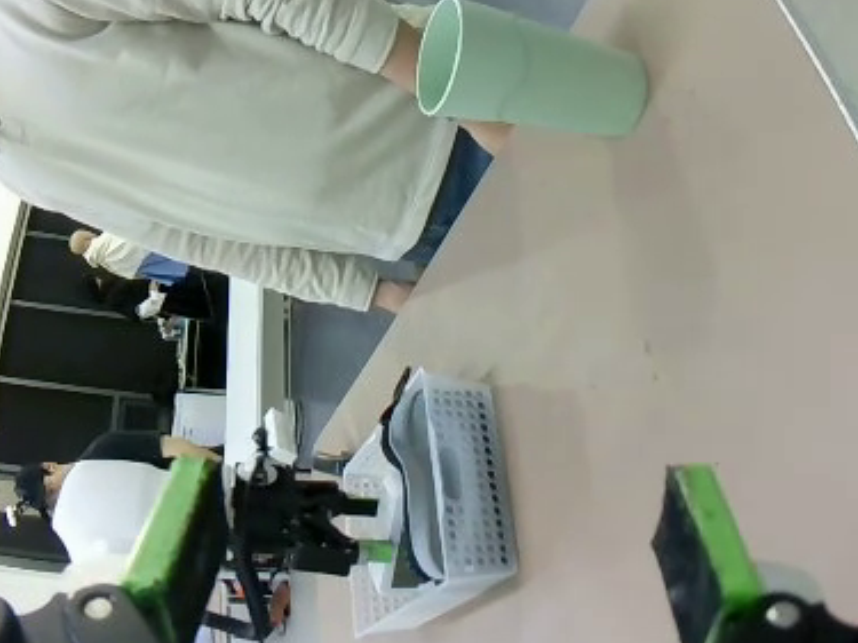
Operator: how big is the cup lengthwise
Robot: about 6.8 in
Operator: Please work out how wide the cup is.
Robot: about 2.8 in
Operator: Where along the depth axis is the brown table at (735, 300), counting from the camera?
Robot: about 18.8 in
